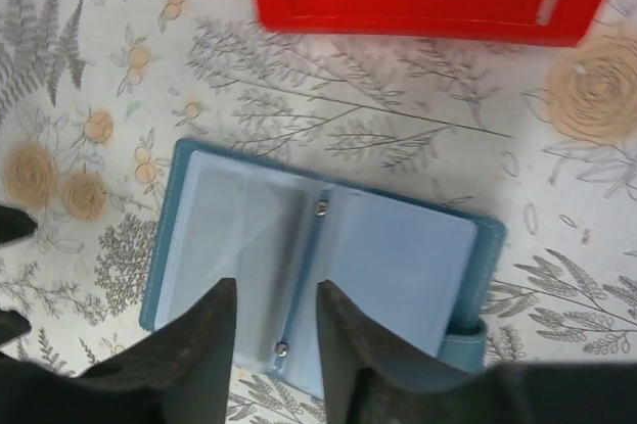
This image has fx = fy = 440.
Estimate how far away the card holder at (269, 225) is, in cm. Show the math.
Physical size ≈ 16.2 cm
Edges: (156, 242), (483, 328)
Size in pixels = √((483 − 156)² + (328 − 242)²) = 338 px
Distance = focal length × physical size ÷ size in pixels = 440 × 16.2 ÷ 338 = 21.1 cm
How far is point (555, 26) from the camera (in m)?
0.15
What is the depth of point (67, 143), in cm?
24.9
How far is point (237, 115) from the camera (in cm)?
21.8
